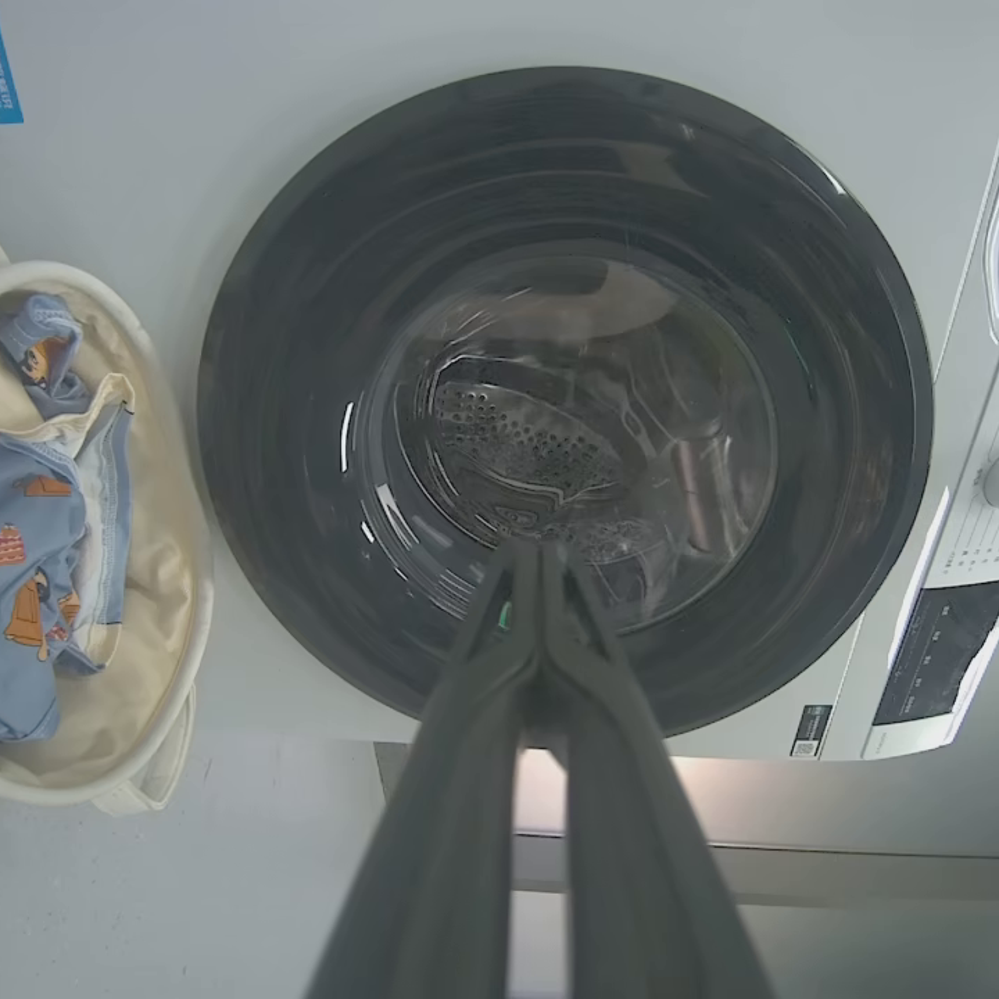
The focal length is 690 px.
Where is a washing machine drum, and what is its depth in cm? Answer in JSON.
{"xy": [565, 342], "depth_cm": 49.2}
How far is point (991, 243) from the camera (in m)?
0.414
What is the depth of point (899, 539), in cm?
47.6
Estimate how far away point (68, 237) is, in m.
0.438
